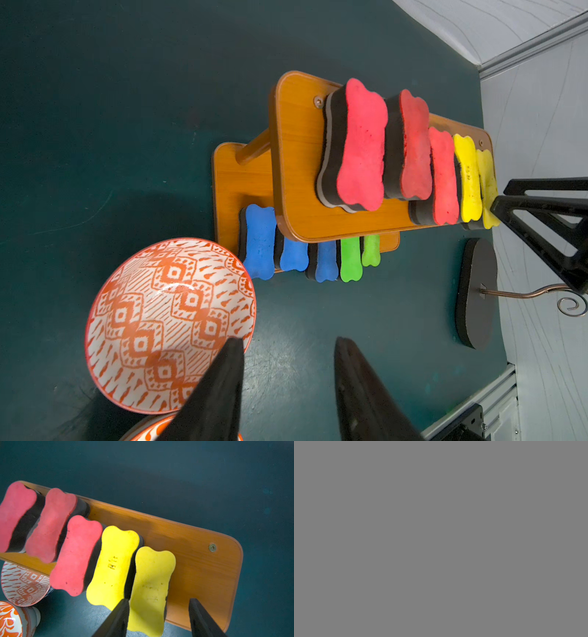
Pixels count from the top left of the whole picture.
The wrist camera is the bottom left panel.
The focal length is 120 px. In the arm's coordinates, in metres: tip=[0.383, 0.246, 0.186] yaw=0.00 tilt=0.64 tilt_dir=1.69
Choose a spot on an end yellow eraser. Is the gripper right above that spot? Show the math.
End yellow eraser: pixel (151, 580)
Going straight down, the gripper lands at: (160, 607)
Error right in the picture ~ -0.007 m
Error up in the picture ~ 0.020 m
Picture right, in the arm's axes = (cos(yaw), sin(yaw)) = (cos(0.00), sin(0.00)) = (1.000, 0.000)
Picture up, in the arm's axes = (-sin(yaw), cos(yaw)) = (0.000, 1.000)
Move = error right * picture right + error up * picture up = -0.007 * (1.000, 0.000) + 0.020 * (0.000, 1.000) = (-0.007, 0.020) m
Goal = tip + move = (0.383, 0.246) + (-0.007, 0.020) = (0.376, 0.266) m
Length of the move = sqrt((-0.007)**2 + 0.020**2) = 0.021 m
Lined up (within 0.02 m)? 0.021 >= 0.02, so no
